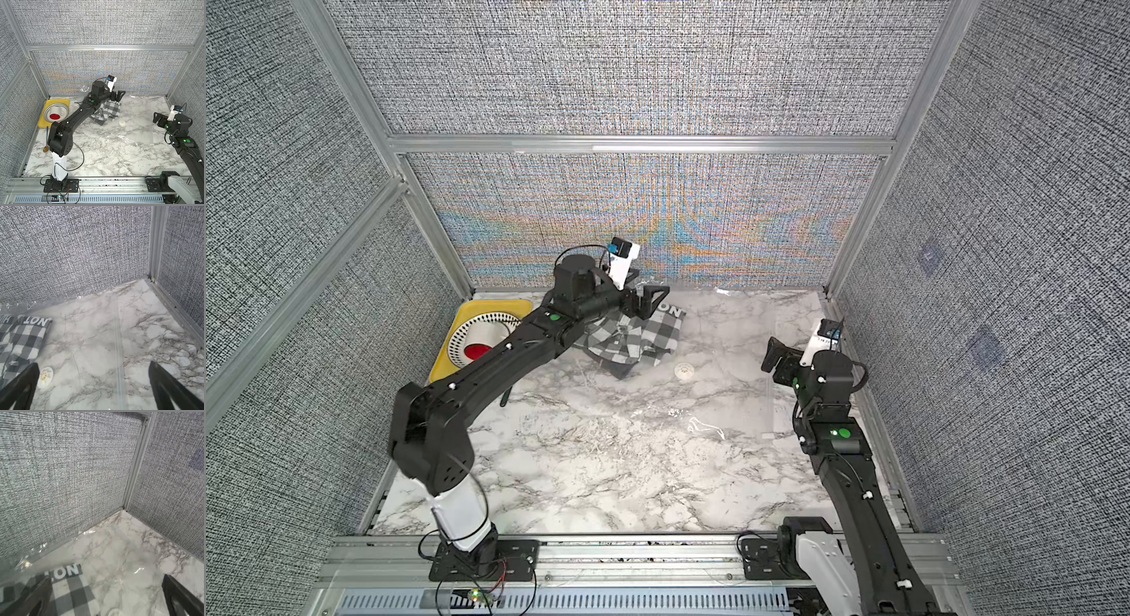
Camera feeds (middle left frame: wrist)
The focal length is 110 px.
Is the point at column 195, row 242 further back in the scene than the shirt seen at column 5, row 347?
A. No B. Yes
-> A
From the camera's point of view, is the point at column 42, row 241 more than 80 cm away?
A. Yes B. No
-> B
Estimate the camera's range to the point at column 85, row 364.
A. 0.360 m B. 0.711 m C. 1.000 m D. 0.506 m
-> A
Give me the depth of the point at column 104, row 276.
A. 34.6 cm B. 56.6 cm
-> B
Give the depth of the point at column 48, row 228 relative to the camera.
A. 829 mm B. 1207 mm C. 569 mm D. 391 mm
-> D
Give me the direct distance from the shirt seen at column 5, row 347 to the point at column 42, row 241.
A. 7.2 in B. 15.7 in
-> B
